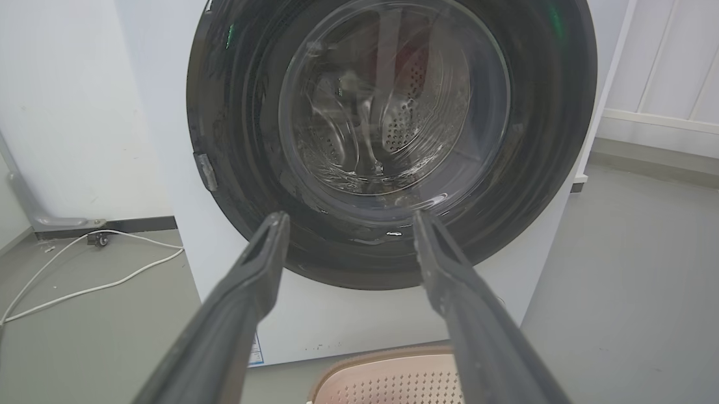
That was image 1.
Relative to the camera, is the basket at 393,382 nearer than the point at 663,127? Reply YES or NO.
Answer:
YES.
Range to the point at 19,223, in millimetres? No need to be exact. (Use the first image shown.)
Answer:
948
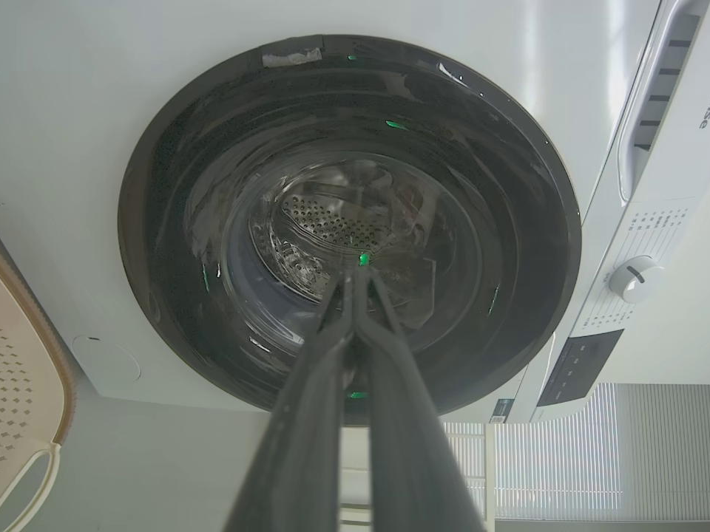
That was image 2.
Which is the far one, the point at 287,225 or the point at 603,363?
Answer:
point at 603,363
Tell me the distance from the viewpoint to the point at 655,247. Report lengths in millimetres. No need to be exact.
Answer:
416
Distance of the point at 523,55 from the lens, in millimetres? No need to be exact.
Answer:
296
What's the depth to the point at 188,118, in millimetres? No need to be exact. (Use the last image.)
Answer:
332
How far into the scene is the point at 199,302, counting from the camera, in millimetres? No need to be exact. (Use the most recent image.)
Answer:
447
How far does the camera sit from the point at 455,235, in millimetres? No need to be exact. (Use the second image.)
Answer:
402
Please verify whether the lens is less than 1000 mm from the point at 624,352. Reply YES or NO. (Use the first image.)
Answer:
YES.
